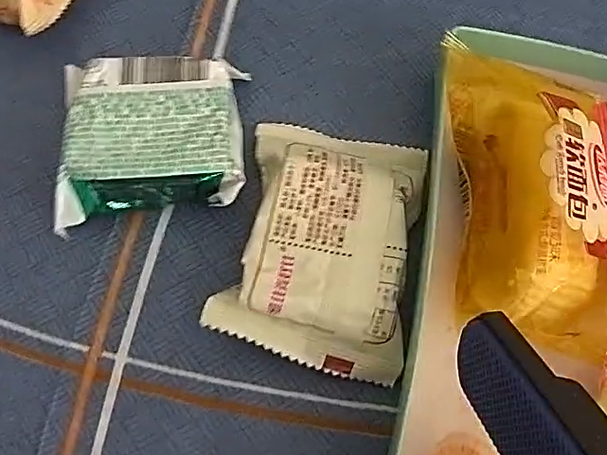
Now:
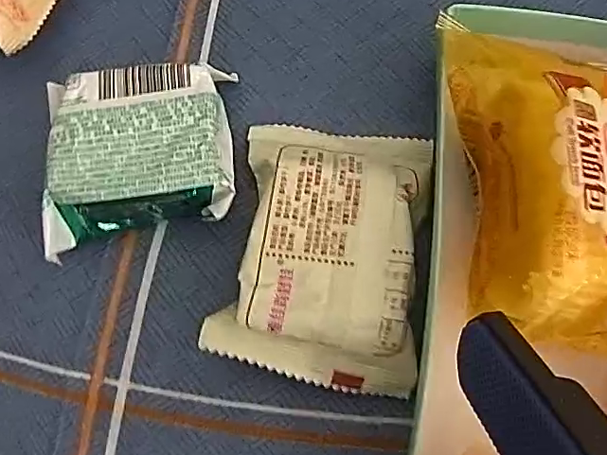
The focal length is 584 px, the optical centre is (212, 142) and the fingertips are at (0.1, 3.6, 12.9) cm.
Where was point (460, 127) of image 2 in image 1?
[456, 139]
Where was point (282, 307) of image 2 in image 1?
[282, 291]
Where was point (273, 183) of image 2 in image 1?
[280, 176]
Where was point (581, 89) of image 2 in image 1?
[571, 110]
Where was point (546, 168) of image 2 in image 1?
[535, 178]
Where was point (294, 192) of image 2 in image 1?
[299, 186]
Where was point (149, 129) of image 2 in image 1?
[166, 116]
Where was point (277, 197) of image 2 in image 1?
[283, 189]
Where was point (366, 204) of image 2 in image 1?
[366, 202]
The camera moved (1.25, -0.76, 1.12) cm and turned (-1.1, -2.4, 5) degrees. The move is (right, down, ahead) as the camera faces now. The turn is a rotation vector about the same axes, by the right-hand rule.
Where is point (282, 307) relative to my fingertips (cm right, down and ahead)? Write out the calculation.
Match in image 1: (282, 291)
Lens distortion: small
Corrected for the turn = (282, 291) rotated by (1.1, 2.4, -5) degrees = (319, 272)
Disparity in x = 319 - 282 = 37 px
Pixels from centre = 319 - 212 = 107 px
Depth = (focal length * move right - pixels from centre * move ahead) / disparity = (584 * 1.25 - 107 * 1.12) / 37 = (730 - 119.84) / 37 = 610.16 / 37 = 16.5 cm
Right of the camera ~ 2.1 cm
Down from the camera ~ 4.9 cm
Offset = (right, down, depth) - fingertips = (2.1, 4.9, 16.5) - (0.1, 3.6, 12.9) = (2.0, 1.3, 3.6) cm
Between the fingers? no
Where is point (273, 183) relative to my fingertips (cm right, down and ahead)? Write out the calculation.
Match in image 1: (280, 176)
Lens distortion: small
Corrected for the turn = (280, 176) rotated by (1.1, 2.4, -5) degrees = (307, 158)
Disparity in x = 307 - 273 = 34 px
Pixels from centre = 307 - 212 = 95 px
Depth = (focal length * move right - pixels from centre * move ahead) / disparity = (584 * 1.25 - 95 * 1.12) / 34 = (730 - 106.4) / 34 = 623.6 / 34 = 18.3 cm
Right of the camera = (x - centre x) * depth / focal length = (273 - 212) * 18.3 / 584 = 1.9 cm
Down from the camera = (y - centre y) * depth / focal length = (183 - 142) * 18.3 / 584 = 1.3 cm
Offset = (right, down, depth) - fingertips = (1.9, 1.3, 18.3) - (0.1, 3.6, 12.9) = (1.8, -2.3, 5.4) cm
Between the fingers? no
